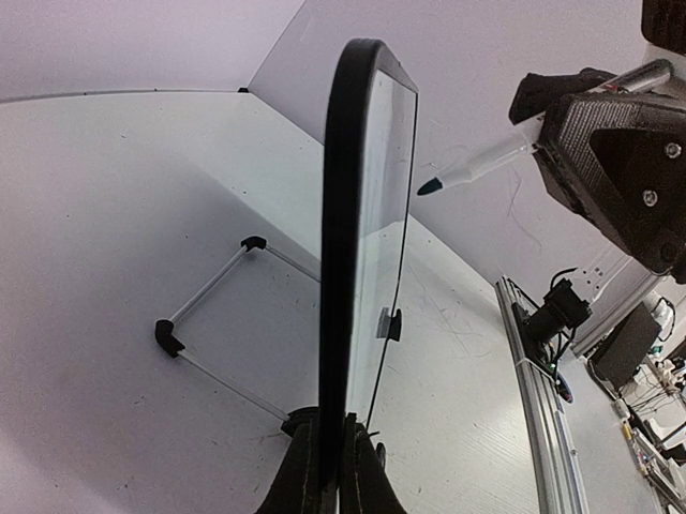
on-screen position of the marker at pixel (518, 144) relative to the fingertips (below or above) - above
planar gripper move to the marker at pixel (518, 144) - 5.3 centimeters right / 7.5 centimeters up
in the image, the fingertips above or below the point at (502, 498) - above
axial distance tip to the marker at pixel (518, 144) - 3.5 centimeters
